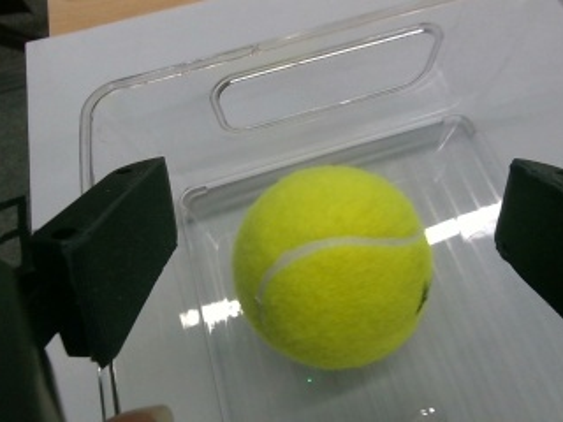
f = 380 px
(1) I'm about to grab the yellow tennis ball at 331,264. How wide is it? Answer in centimeters.
Solution: 5.8 centimetres
